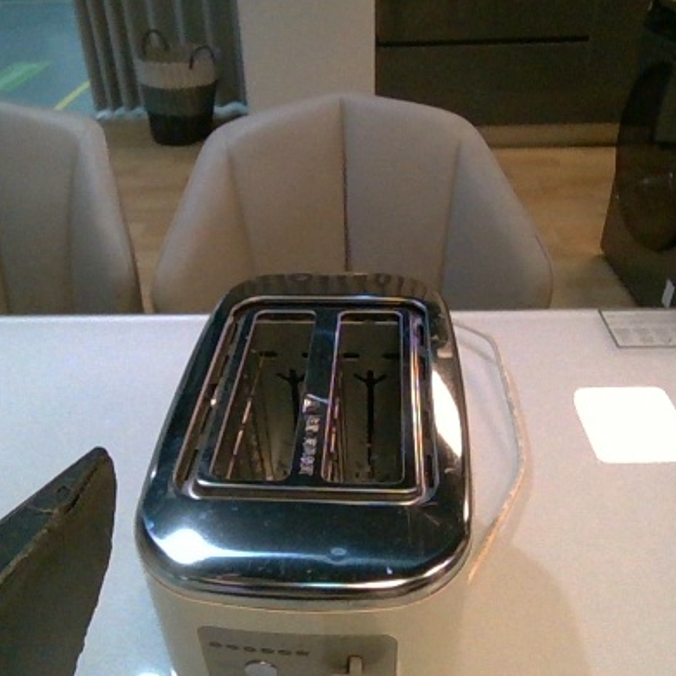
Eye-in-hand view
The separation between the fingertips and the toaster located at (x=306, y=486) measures 21.8 centimetres.
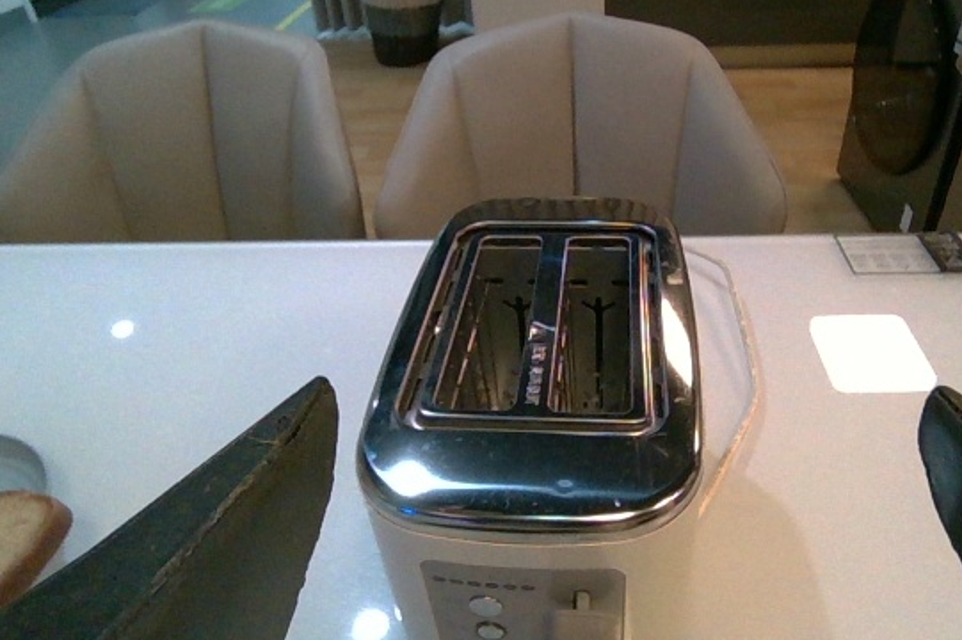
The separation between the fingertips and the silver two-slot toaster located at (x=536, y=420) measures 21.4 centimetres.
